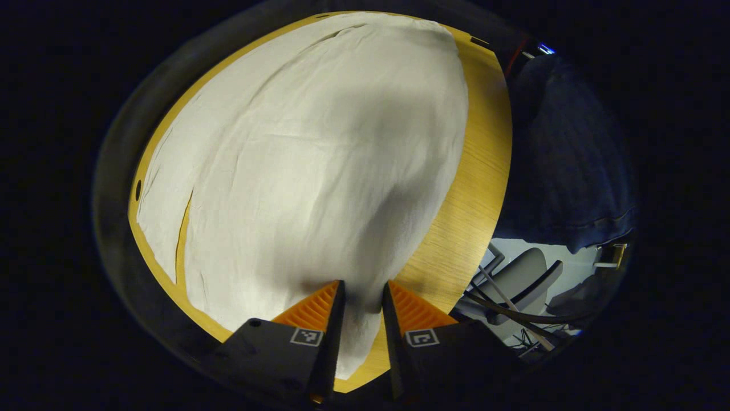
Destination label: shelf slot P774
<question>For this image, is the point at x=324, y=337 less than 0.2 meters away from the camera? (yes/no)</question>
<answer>Yes</answer>
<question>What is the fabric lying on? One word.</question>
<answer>Table</answer>
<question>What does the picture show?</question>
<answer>A gripper with orange-tipped fingers is held over white fabric spread on a wooden table.</answer>
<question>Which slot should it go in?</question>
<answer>It should go in slot P774.</answer>
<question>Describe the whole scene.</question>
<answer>White fabric covers most of a light wooden table, with a dark gripper with orange fingers in the foreground. Dark blue denim is visible to the right of the table, with cables and grey items below it. The edges of the round wide-angle view are black.</answer>
